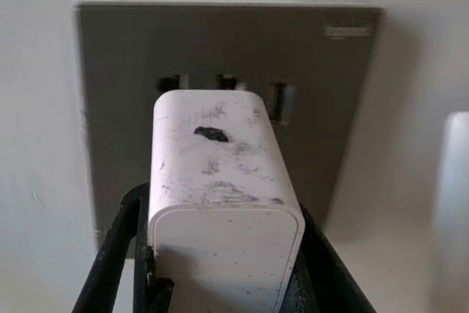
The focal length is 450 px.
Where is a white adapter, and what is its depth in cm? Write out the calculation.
Location: (224, 225)
Edges: (147, 229), (302, 231)
Apparent span = √((302 − 147)² + (231 − 229)²) = 155 px
Real span ≈ 3.0 cm
Depth = focal length × real span / apparent span = 450 × 3.0 / 155 = 8.7 cm
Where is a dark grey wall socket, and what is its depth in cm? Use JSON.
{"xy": [285, 52], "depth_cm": 13.5}
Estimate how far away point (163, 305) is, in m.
0.097
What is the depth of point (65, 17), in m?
0.132
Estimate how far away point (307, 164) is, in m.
0.156
